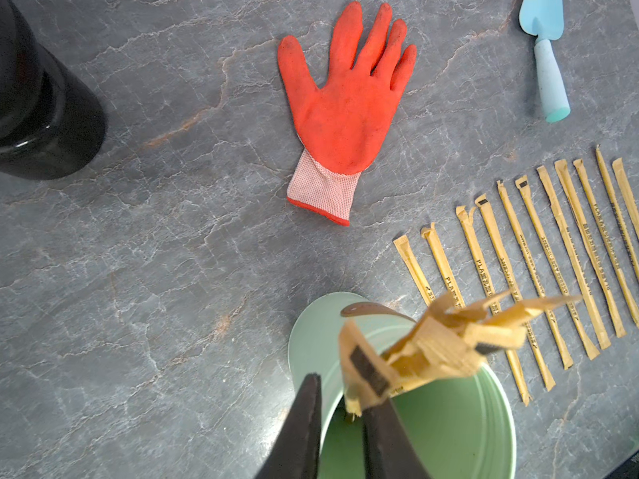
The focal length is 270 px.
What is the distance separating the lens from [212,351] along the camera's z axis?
0.25 metres

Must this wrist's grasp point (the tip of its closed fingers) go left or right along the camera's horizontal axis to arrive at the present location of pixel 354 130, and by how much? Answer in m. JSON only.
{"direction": "right", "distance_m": 0.031}

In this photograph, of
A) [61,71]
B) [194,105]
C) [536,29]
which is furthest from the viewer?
[536,29]

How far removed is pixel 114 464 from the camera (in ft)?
0.78

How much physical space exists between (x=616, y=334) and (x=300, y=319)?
428 millimetres

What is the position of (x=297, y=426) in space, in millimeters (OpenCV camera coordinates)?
(-5, 44, 70)

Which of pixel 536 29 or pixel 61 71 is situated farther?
pixel 536 29

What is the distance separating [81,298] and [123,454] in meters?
0.13

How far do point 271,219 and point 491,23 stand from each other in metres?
0.36

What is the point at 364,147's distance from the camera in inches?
10.88

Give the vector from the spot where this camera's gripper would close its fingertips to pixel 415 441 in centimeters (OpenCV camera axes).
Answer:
(6.1, 8.3, 9.0)

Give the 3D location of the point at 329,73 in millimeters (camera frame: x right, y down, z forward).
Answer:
(11, -163, 279)

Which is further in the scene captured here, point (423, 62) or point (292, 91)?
point (423, 62)

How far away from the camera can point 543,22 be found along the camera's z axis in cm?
32.9

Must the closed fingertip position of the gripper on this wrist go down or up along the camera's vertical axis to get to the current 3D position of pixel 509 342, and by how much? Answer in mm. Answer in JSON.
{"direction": "up", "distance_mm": 24}

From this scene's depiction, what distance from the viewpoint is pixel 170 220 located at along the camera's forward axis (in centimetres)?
25.3

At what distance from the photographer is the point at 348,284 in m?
0.28

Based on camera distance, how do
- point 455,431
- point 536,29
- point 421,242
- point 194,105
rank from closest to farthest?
point 455,431 < point 194,105 < point 421,242 < point 536,29

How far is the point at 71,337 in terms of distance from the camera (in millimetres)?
236

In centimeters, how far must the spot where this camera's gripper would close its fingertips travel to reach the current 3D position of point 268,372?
18.6

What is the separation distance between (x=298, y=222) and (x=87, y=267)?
7.16 inches

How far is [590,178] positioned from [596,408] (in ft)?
0.94

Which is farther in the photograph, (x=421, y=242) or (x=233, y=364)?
(x=421, y=242)

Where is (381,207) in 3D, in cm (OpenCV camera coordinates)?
(6.8, -3.3, 29.0)

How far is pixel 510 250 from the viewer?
31.7 centimetres

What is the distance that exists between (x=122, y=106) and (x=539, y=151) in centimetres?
47.1

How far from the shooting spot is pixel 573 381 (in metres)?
0.32
